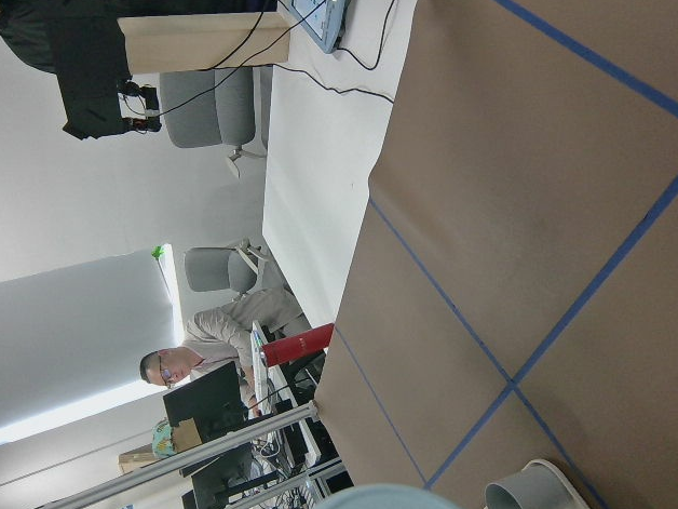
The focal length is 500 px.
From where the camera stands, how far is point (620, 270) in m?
0.491

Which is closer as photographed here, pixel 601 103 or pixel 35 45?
pixel 601 103

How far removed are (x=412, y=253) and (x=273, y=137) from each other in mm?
866

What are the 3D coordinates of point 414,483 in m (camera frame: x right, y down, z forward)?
(0.152, 0.465, 1.016)

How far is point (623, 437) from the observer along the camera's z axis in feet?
1.755

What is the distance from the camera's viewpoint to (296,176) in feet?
4.755

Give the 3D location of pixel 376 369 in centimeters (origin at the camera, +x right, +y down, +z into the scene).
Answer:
(7.8, 23.9, 104.2)

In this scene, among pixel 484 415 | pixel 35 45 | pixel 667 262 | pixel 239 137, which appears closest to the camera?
pixel 667 262

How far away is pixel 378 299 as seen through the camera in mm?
963

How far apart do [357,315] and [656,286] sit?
0.657 m

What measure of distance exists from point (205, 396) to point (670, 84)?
81.18 inches

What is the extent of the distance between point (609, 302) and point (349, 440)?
0.924 meters

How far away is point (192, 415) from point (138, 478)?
2.958 ft

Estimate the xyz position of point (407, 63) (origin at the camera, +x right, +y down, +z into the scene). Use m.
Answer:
(0.097, -0.271, 0.705)

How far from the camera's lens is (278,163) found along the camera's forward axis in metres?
1.551

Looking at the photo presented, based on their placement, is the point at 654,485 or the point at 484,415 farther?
the point at 484,415

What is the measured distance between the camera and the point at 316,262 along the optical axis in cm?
146.2

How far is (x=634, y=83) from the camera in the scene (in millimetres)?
435

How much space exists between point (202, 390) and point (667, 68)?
80.78 inches

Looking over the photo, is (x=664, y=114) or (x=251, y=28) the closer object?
(x=664, y=114)

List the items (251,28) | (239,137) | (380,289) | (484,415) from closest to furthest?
1. (484,415)
2. (380,289)
3. (251,28)
4. (239,137)

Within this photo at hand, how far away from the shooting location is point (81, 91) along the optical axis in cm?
114.1

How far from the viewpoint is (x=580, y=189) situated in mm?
510
